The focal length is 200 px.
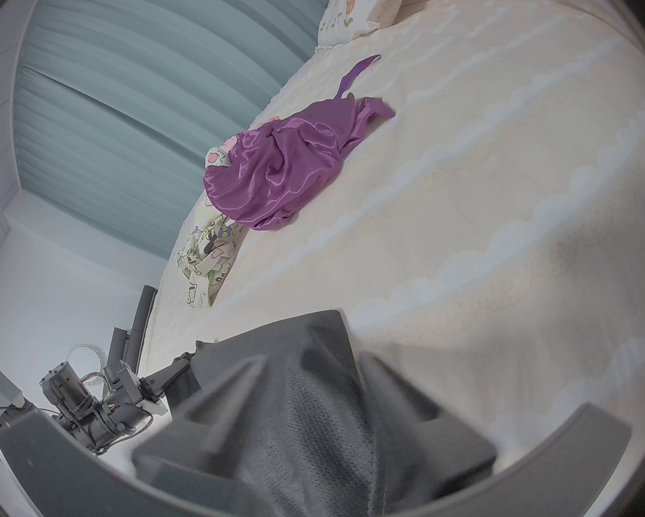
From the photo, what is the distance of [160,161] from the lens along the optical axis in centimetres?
123.9

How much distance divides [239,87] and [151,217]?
5.423 feet

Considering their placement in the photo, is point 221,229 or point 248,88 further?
point 248,88

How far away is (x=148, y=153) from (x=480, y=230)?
2.025m

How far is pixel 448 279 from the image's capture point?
0.093 metres

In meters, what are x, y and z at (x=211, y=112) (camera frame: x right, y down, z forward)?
(-0.761, -1.027, 1.062)

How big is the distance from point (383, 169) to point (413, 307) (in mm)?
109

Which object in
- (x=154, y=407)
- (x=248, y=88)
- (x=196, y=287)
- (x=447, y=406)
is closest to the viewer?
(x=447, y=406)

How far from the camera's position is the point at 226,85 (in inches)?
37.04

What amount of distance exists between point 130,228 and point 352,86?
9.016 feet

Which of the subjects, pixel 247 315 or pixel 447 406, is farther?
pixel 247 315

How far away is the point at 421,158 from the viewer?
0.419 feet

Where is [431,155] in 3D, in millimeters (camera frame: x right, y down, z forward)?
(79, -72, 122)

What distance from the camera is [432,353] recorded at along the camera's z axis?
8.5cm

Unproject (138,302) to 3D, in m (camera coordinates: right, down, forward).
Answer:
(-2.349, 0.580, 1.900)

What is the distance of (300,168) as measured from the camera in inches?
7.37

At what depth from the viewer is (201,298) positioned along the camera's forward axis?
282mm

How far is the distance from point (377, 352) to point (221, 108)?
161.9 centimetres

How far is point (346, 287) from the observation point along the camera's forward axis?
0.134m

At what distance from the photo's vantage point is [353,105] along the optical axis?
0.181 meters

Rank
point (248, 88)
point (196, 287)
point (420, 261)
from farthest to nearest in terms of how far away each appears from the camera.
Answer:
1. point (248, 88)
2. point (196, 287)
3. point (420, 261)

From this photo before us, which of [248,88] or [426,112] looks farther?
[248,88]

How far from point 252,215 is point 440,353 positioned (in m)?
0.222
